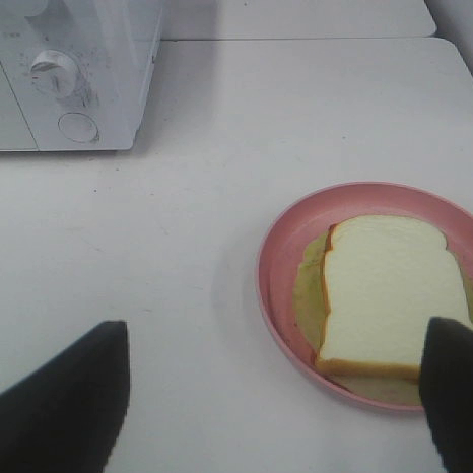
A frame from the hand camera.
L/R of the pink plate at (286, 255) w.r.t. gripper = right
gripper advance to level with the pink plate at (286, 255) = 292 mm
